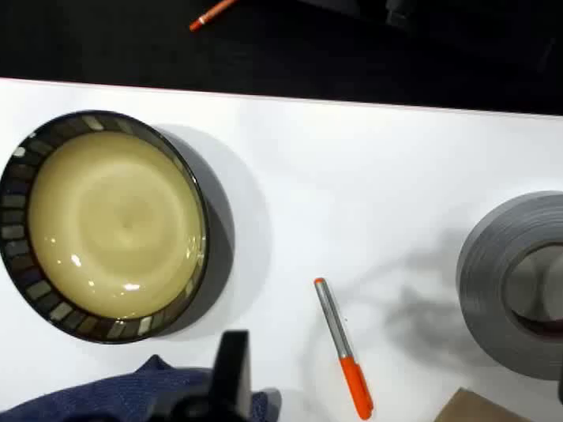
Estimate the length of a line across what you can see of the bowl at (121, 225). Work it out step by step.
Real size: about 19.4 cm
Opposite edges: (46, 124), (161, 333)
Size in the image = sqrt((161 - 46)^2 + (333 - 124)^2) = 239 px
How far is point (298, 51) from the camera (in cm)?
124.0
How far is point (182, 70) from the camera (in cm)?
129.3
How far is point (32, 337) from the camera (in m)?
0.601
